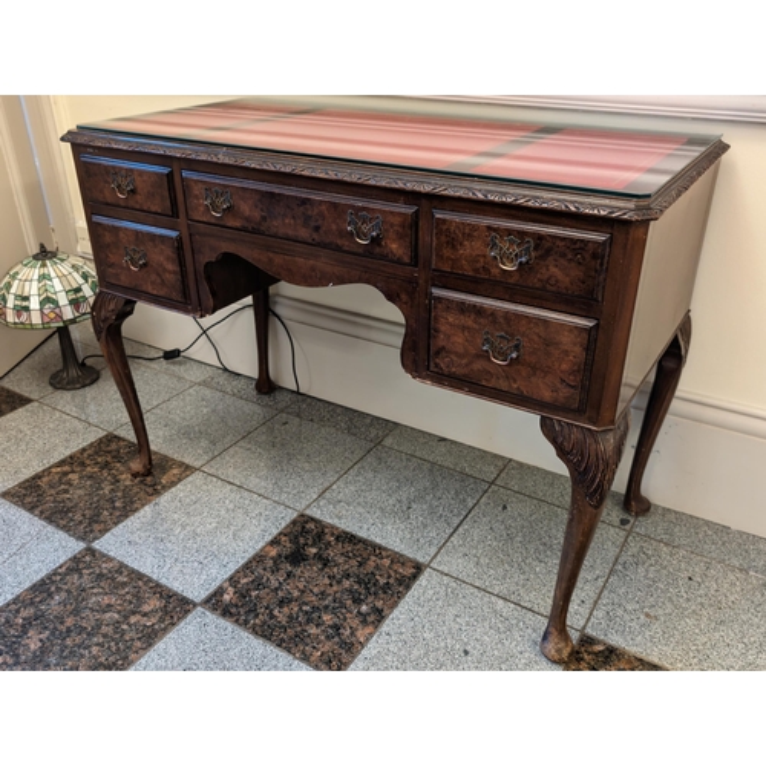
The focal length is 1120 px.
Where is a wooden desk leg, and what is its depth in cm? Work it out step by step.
Position in the image: (584, 512)
Edge pixels: (556, 659), (590, 429)
Size in the image = √((590 - 556)² + (659 - 429)²) = 232 px
Physical size ≈ 39.9 cm
Distance = focal length · physical size / size in the image = 1120 · 39.9 / 232 = 192.6 cm
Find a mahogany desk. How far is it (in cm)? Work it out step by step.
Position in the image: (435, 245)
Edge pixels: (77, 167), (688, 324)
Size in the image = √((688 - 77)² + (324 - 167)²) = 631 px
Physical size ≈ 109.6 cm
Distance = focal length · physical size / size in the image = 1120 · 109.6 / 631 = 194.5 cm
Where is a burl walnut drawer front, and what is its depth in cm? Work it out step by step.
Position in the image: (304, 216)
Edge pixels: (184, 192), (414, 238)
Size in the image = √((414 - 184)² + (238 - 192)²) = 235 px
Physical size ≈ 41.9 cm
Distance = focal length · physical size / size in the image = 1120 · 41.9 / 235 = 199.7 cm
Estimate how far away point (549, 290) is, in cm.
180.3
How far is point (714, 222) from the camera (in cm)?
219.8
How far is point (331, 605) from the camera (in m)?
2.227
